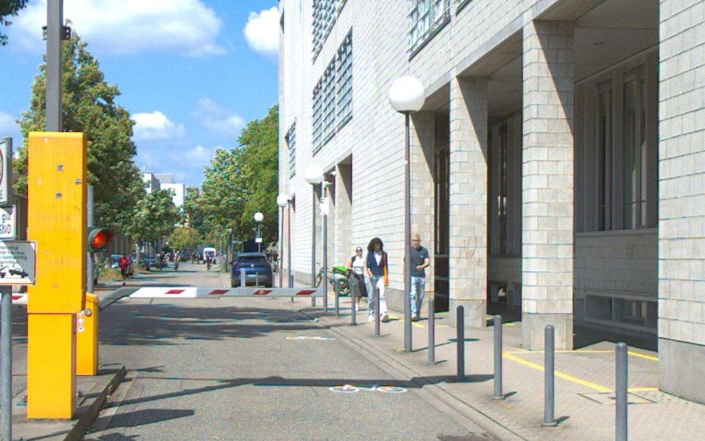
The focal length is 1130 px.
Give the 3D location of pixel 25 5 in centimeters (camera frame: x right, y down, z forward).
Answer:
(-617, -386, 2120)

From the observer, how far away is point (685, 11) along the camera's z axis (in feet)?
38.9

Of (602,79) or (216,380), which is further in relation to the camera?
(602,79)

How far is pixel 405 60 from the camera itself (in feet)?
94.3

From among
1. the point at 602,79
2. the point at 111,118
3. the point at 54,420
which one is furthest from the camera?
the point at 111,118

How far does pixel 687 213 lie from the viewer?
38.5 ft

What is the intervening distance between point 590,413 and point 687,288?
1.97 m

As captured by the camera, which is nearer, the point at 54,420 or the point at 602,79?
the point at 54,420

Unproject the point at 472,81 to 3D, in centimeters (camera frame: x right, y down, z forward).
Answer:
(236, -260, 2269)

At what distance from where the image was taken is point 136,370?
1417 centimetres

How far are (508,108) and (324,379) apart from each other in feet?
52.3

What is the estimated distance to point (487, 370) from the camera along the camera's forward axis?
1438cm

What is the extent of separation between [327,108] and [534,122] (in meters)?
32.5

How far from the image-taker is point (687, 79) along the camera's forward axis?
38.7ft

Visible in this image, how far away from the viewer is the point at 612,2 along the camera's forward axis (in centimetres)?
1630

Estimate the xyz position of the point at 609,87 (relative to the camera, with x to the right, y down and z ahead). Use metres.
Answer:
(5.10, -2.52, 22.97)

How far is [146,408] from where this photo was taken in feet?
35.4

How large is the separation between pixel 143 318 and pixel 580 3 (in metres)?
13.0

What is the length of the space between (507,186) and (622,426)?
1914 centimetres

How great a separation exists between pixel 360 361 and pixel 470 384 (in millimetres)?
3301

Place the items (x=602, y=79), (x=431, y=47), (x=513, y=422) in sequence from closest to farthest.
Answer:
(x=513, y=422) → (x=602, y=79) → (x=431, y=47)

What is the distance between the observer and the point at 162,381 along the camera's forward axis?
13086mm

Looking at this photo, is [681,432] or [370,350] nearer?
[681,432]
